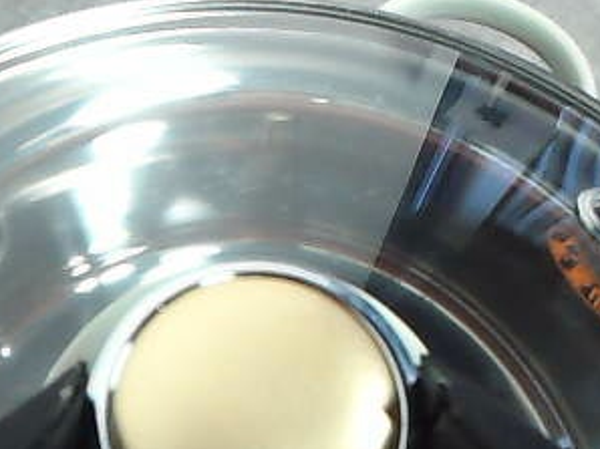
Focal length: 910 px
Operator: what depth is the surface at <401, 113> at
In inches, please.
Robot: 9.4
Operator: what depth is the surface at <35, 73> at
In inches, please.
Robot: 8.8
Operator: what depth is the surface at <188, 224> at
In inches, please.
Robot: 9.8
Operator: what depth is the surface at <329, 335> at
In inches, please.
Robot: 4.6
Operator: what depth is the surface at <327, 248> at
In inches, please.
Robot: 10.1
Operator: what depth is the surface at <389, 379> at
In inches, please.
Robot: 4.5
